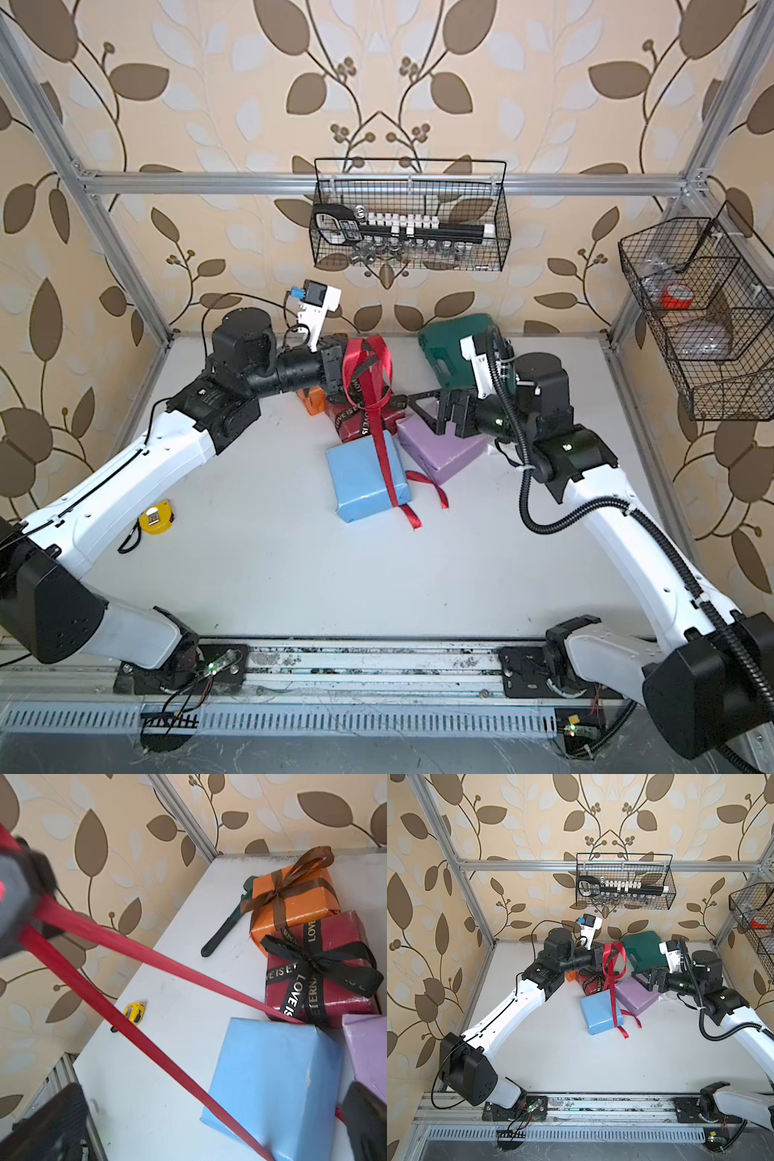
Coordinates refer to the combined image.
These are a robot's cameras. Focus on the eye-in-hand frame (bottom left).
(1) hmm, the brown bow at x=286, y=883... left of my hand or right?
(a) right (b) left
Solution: a
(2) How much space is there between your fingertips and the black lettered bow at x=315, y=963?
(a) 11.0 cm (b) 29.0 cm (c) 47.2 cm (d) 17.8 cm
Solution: b
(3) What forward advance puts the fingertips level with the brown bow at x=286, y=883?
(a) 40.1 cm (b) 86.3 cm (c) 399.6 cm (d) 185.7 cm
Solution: a
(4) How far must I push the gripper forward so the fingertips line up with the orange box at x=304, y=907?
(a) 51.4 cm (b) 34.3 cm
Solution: b
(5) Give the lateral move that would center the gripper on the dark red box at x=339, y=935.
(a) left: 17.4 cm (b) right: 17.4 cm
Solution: b
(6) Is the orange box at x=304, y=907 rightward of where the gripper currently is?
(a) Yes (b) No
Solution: a
